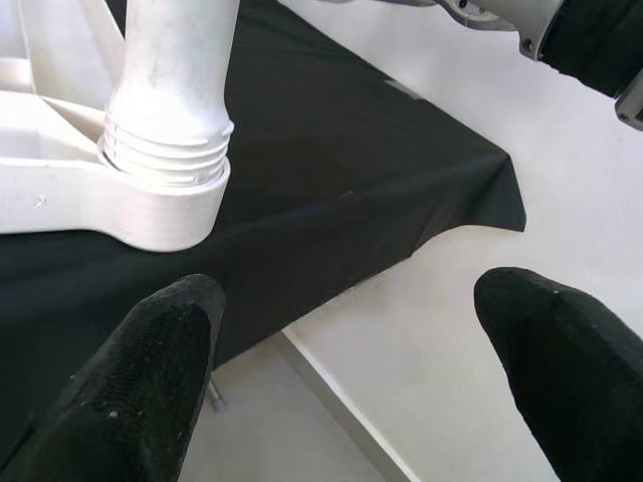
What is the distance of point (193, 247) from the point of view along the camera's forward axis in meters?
0.24

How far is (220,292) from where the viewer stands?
0.10 metres

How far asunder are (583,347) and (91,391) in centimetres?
7.8

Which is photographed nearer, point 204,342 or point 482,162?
point 204,342

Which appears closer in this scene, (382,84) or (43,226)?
(43,226)

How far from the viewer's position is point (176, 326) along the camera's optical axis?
0.241 feet

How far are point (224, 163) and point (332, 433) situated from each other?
78.6cm

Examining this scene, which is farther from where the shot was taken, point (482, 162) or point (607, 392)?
point (482, 162)

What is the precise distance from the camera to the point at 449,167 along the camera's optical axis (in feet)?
1.52

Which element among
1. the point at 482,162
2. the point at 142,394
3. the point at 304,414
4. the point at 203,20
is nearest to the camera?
the point at 142,394

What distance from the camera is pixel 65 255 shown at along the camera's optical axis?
7.81 inches

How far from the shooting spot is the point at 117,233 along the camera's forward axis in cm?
21.4

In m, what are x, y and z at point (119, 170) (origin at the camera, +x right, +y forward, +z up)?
(-0.098, 0.197, 0.034)

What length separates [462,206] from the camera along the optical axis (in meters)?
0.51

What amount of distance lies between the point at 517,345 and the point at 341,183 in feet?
0.89

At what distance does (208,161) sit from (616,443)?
0.634 feet

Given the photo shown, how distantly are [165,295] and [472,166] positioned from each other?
0.47m

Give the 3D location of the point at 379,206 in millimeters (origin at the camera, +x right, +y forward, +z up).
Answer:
(50, 369, 30)

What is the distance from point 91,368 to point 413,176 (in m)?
0.39

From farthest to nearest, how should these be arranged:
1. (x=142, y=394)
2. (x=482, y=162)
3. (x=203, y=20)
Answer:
1. (x=482, y=162)
2. (x=203, y=20)
3. (x=142, y=394)

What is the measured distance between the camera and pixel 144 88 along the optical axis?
0.622 feet

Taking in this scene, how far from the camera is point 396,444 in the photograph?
2.792 ft

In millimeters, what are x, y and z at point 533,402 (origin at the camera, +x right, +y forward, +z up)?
(40, 77, -31)
